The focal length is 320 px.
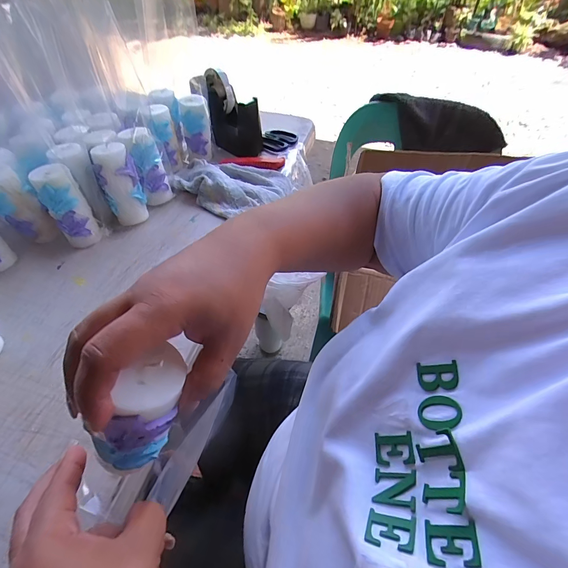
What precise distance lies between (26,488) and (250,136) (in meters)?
0.627

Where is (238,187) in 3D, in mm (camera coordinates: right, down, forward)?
(-77, -161, 541)

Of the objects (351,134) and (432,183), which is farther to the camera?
(351,134)

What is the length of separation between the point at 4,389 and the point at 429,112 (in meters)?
0.912

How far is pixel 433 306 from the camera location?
0.651ft

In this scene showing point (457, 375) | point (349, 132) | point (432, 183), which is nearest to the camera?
point (457, 375)

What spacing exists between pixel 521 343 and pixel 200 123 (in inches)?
23.00

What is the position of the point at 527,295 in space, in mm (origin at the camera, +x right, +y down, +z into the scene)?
(126, 6, 167)

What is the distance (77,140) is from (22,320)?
10.28 inches

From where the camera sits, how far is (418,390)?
19.1 cm

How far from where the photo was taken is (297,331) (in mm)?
1253

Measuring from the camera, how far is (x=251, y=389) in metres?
0.499

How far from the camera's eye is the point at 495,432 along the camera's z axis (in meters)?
0.145

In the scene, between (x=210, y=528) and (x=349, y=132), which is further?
(x=349, y=132)

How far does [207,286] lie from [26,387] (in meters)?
0.302

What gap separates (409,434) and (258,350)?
41.90 inches

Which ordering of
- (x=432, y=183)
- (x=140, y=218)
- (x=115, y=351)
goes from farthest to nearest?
(x=140, y=218) → (x=432, y=183) → (x=115, y=351)

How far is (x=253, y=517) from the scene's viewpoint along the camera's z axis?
323 mm

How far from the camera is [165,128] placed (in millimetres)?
553

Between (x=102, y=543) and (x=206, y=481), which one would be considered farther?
(x=206, y=481)

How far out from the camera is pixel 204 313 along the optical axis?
17.3 cm

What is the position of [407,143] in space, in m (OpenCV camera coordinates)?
(0.302, -0.345, 0.793)

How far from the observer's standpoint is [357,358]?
0.238 m
